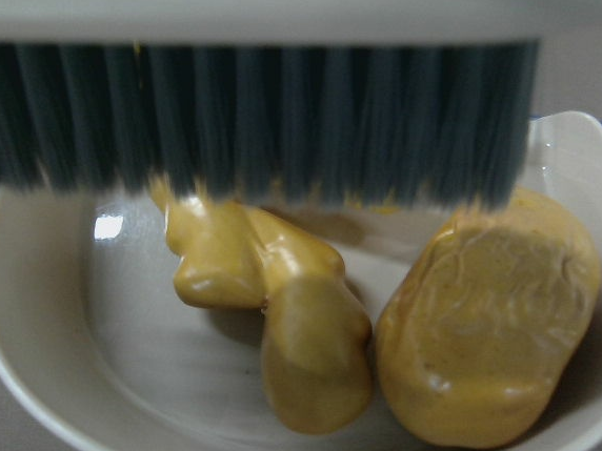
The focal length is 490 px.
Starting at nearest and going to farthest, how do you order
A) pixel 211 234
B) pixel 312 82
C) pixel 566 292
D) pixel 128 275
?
pixel 312 82 → pixel 566 292 → pixel 211 234 → pixel 128 275

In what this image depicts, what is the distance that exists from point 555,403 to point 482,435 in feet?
0.10

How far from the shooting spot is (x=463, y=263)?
15.0 centimetres

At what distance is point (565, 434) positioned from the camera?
0.13 metres

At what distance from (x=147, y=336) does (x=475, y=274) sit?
0.12 m

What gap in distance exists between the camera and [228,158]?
8.0cm

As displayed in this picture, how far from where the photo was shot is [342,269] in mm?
178

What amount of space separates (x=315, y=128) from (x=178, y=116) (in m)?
0.02

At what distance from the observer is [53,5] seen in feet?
0.19

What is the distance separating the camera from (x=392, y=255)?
207 millimetres

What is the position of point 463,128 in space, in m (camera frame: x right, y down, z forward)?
(0.026, -0.016, 0.079)

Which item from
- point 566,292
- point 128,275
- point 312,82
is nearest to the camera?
point 312,82

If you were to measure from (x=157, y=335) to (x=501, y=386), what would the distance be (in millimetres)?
123

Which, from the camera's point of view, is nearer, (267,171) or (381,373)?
(267,171)

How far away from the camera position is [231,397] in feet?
0.59

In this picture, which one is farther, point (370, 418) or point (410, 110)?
point (370, 418)

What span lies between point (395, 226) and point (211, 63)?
15.4 centimetres

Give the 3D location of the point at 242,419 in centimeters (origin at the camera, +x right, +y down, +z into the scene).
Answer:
(-2.1, 7.0, 17.6)

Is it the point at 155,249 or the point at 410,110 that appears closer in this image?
the point at 410,110

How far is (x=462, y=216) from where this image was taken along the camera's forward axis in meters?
0.16

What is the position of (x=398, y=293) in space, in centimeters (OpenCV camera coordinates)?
(3.1, 2.2, 15.9)

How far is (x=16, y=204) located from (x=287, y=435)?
129 mm

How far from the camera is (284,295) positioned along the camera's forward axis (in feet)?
0.54
